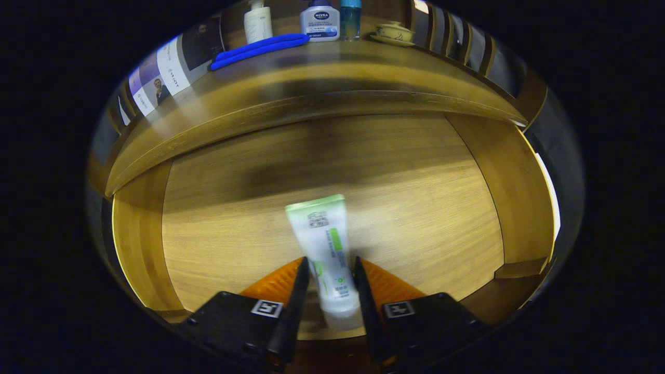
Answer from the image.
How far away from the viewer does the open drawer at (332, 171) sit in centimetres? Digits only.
17.2
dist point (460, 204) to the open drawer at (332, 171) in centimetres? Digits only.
14.9
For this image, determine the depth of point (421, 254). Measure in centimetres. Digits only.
13.6
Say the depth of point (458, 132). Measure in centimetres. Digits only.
19.7
